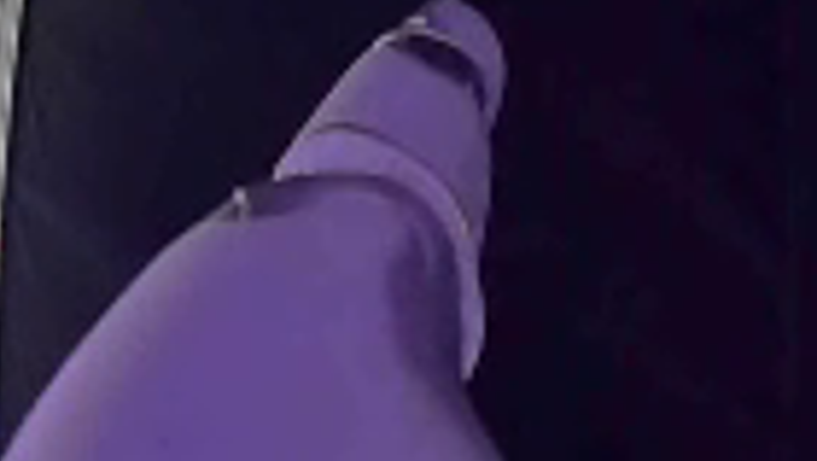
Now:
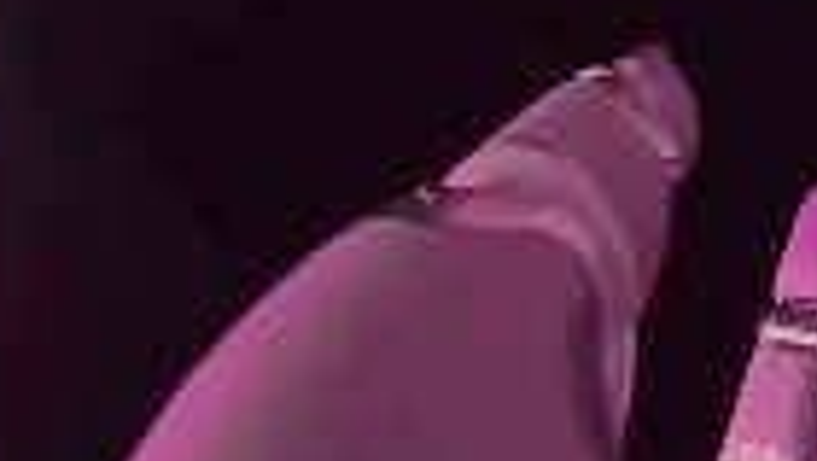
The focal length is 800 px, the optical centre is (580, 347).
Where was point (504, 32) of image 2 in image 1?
[604, 134]
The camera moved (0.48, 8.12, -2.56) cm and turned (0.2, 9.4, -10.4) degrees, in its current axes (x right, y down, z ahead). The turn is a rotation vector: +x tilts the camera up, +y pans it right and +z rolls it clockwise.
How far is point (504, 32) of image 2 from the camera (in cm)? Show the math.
In image 1: (604, 134)
Lens distortion: too large to triangulate
Estimated depth ≈ 71.7 cm
